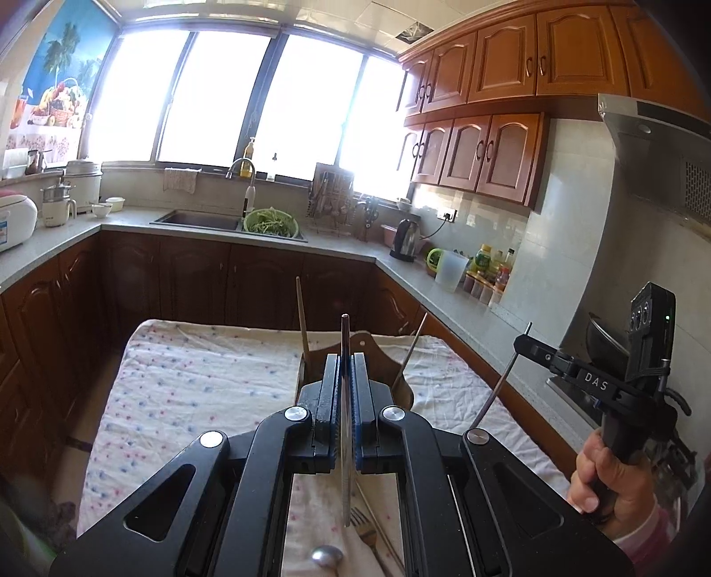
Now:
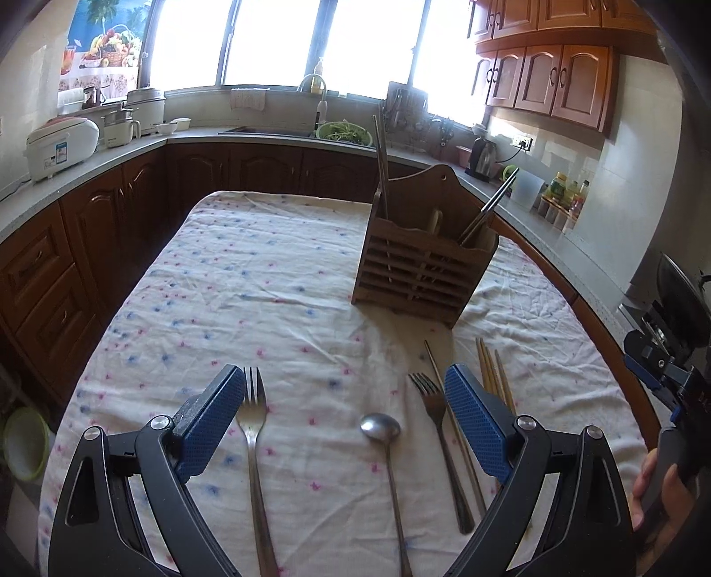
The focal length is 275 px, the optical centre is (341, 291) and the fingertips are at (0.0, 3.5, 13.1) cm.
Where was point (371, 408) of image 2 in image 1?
[318, 542]
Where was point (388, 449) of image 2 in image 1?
[336, 570]
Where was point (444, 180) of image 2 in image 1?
[363, 344]
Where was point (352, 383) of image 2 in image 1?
[299, 526]
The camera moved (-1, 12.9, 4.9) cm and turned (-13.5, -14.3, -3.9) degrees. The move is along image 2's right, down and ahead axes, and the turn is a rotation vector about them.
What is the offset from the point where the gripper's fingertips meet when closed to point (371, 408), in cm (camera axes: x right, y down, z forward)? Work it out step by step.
Match in image 1: (318, 542)
Lens distortion: too large to triangulate
Depth by eye ≈ 23.3 cm
Right of the camera ≈ 2.7 cm
Down from the camera ≈ 10.6 cm
From the fingertips = (right, down, depth) − fingertips = (2.7, 10.6, 23.3) − (0.0, 3.5, 13.1) = (2.7, 7.1, 10.2) cm
Is that point where the fingertips would close? no
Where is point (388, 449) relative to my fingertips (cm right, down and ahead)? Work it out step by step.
Match in image 1: (336, 570)
Lens distortion: too large to triangulate
Depth by eye ≈ 20.1 cm
Right of the camera ≈ 3.9 cm
Down from the camera ≈ 13.3 cm
From the fingertips = (right, down, depth) − fingertips = (3.9, 13.3, 20.1) − (0.0, 3.5, 13.1) = (3.9, 9.8, 7.0) cm
Is that point where the fingertips would close? no
